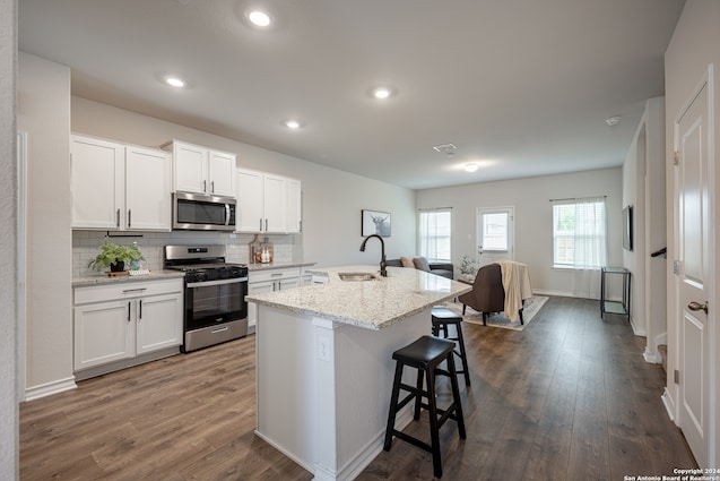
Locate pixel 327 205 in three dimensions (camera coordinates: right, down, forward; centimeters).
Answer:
(-61, -65, 595)

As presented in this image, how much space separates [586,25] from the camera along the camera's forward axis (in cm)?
207

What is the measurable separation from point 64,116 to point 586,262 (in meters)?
7.89

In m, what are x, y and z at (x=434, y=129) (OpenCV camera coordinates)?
(0.92, -1.37, 3.97)

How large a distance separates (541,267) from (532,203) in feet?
4.61

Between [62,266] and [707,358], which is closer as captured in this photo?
[707,358]

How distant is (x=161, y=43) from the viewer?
2230 millimetres

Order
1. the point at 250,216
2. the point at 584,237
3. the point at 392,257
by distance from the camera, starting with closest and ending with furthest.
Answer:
the point at 250,216, the point at 584,237, the point at 392,257

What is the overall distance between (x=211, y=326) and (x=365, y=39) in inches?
126

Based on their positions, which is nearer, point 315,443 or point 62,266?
point 315,443

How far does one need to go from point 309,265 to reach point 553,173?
212 inches

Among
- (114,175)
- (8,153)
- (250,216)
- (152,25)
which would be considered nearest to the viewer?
(8,153)

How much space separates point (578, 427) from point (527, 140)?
3592mm

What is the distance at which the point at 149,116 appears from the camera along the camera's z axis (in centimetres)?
353

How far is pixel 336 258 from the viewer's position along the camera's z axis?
6.13m

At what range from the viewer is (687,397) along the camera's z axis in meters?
1.92

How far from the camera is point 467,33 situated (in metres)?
2.13

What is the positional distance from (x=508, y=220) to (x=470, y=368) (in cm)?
509

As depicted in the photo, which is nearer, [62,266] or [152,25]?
[152,25]

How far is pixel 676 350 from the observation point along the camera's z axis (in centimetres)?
216

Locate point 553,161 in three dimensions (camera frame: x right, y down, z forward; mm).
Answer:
(3359, -1375, 5571)

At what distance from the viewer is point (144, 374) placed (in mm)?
2935

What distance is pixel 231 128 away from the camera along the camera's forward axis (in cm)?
391
